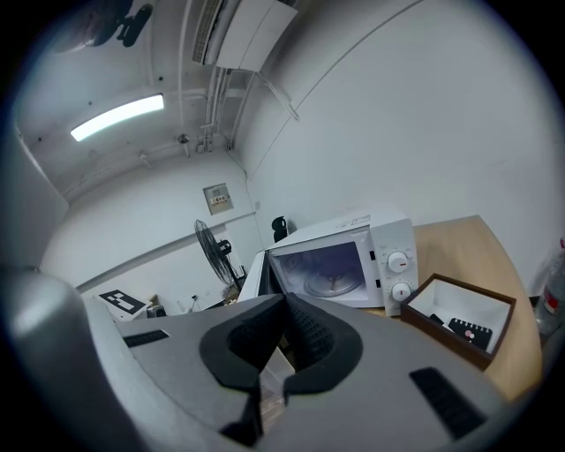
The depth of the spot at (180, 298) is 201 cm.
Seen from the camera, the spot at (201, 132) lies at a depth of 196 cm.
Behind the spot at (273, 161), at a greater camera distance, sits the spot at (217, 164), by 69 cm.
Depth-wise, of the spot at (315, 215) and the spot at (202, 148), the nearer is the spot at (315, 215).
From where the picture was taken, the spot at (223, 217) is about 254 cm away.
